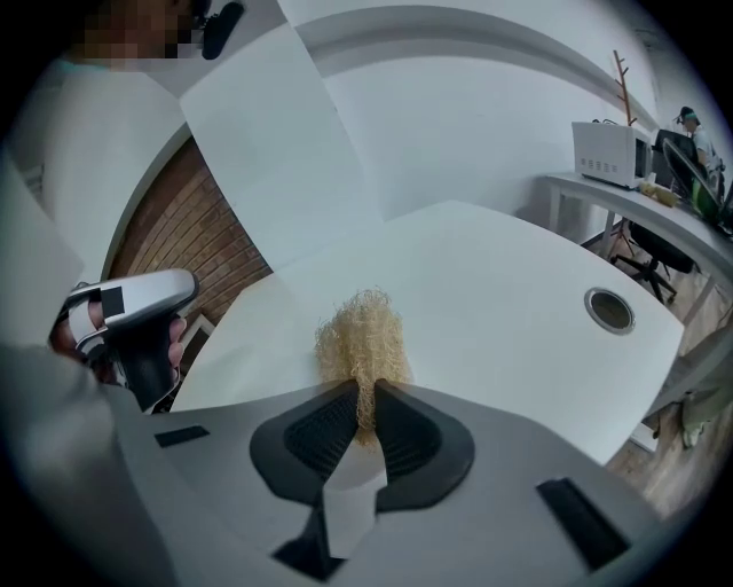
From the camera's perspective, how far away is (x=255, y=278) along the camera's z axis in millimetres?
736

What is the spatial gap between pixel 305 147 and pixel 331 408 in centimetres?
53.7

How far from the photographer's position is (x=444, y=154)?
1.676 feet

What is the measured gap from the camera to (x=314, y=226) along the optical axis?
47.6 cm

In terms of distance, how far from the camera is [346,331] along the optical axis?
4.44 inches

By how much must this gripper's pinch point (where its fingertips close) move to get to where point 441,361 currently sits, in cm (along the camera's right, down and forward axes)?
(7.1, 0.5, 3.3)

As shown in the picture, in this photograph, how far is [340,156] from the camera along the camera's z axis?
1.239 ft

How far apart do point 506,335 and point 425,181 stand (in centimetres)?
64.9

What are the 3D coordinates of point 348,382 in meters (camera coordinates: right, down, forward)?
(-0.012, 0.055, 0.103)

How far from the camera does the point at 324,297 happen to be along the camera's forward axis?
0.966 feet

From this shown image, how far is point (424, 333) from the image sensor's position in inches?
6.65

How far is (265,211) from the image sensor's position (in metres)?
0.432

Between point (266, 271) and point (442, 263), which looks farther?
point (266, 271)

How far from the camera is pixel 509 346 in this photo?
0.398 ft

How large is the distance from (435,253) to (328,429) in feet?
0.896

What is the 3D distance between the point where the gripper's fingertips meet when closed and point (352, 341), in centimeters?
2.4

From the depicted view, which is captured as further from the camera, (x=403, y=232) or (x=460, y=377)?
(x=403, y=232)

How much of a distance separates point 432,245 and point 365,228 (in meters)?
0.261

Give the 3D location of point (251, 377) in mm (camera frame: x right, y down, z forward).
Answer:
(-164, 115, 204)

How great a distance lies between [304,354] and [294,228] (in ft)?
1.329

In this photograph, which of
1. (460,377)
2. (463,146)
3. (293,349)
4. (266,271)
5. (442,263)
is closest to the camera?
(460,377)

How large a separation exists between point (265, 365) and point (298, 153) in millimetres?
491

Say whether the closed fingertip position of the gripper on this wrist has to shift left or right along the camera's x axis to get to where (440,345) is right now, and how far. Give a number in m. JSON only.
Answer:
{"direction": "right", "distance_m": 0.074}

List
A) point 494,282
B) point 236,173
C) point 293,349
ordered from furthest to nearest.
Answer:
point 236,173, point 293,349, point 494,282

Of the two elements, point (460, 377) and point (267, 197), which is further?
point (267, 197)

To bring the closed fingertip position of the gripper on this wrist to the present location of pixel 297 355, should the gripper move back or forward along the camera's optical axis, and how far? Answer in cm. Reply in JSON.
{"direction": "forward", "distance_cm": 10.2}

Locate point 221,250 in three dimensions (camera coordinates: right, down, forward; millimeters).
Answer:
(-659, -204, 632)
